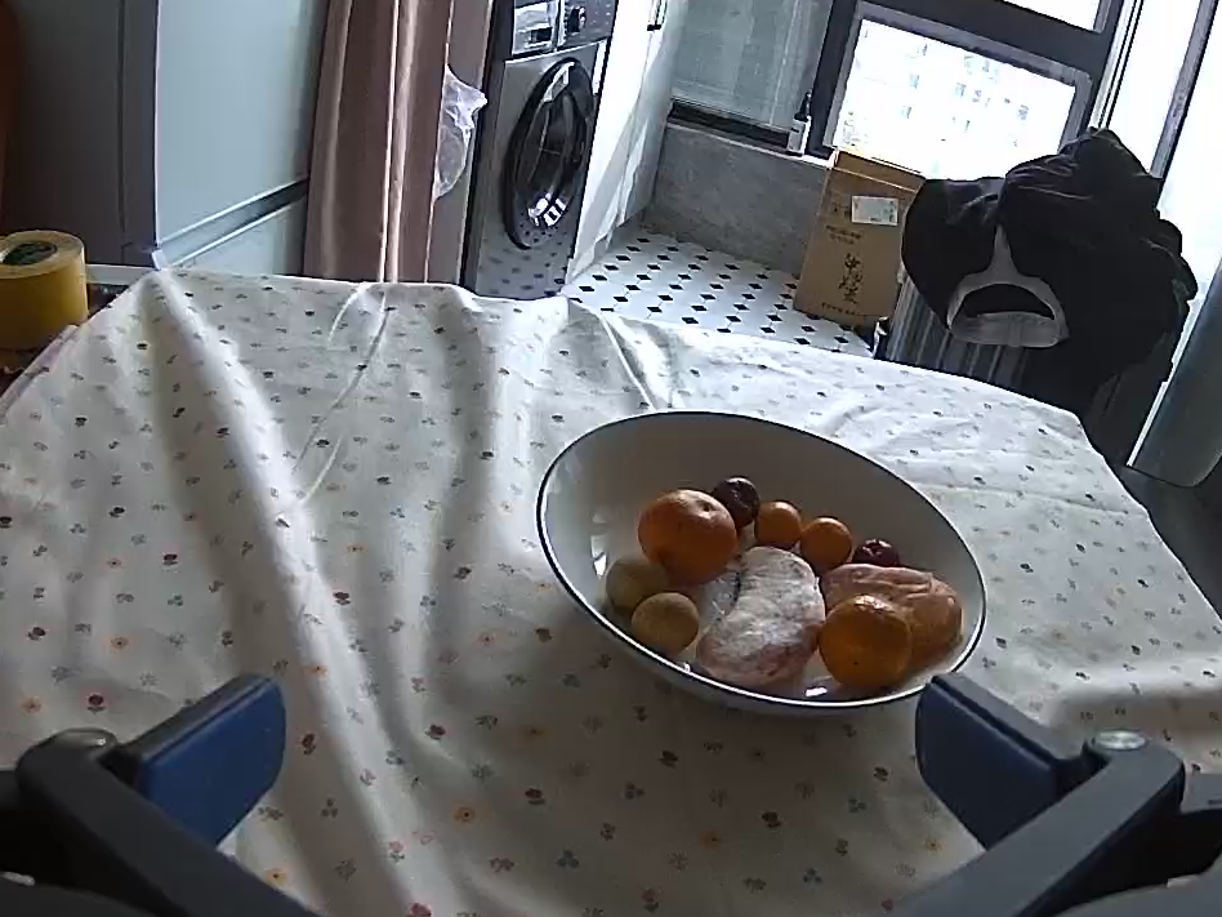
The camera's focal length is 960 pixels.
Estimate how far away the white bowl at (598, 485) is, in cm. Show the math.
Actual size ≈ 20.7 cm
Edge pixels: (538, 493), (977, 640)
Apparent size = √((977 − 538)² + (640 − 493)²) = 463 px
Distance from the camera = focal length × actual size / apparent size = 960 × 20.7 / 463 = 42.9 cm
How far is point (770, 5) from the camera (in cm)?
277.9
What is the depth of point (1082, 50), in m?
2.445
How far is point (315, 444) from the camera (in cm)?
49.3
